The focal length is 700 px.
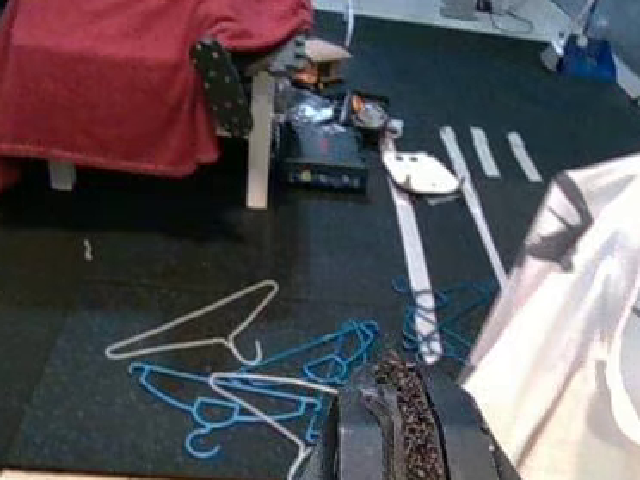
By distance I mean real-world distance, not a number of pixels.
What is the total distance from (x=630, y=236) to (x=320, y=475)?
0.261m

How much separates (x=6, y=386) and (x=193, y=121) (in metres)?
0.531

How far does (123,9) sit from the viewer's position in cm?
125.7

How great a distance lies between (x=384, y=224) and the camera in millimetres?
1532

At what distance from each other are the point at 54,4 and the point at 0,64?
0.140 meters

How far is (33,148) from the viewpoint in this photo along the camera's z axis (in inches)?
48.60

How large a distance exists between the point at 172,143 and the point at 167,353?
1.229 feet

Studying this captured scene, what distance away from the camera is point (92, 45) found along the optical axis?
121.2cm

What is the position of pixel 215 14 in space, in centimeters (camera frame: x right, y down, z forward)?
(-17.7, -38.2, 122.7)

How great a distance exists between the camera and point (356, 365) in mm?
1160

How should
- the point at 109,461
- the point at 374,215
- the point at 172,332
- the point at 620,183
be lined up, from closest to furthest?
the point at 620,183 < the point at 109,461 < the point at 172,332 < the point at 374,215

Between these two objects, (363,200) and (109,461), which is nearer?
(109,461)

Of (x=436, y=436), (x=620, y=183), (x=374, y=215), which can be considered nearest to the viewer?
(x=436, y=436)

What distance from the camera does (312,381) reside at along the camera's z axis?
43.96 inches

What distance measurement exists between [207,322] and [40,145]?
42.7 centimetres

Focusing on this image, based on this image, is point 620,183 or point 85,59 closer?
point 620,183

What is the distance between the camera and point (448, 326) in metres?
1.271

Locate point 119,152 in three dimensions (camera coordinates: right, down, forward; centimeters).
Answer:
(-35.3, -15.2, 124.8)

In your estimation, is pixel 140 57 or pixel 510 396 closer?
pixel 510 396

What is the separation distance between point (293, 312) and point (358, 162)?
1.562 feet

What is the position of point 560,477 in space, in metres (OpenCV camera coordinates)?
(0.117, 0.116, 0.330)

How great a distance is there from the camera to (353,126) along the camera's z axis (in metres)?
1.822

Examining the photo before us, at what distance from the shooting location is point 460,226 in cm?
156.3
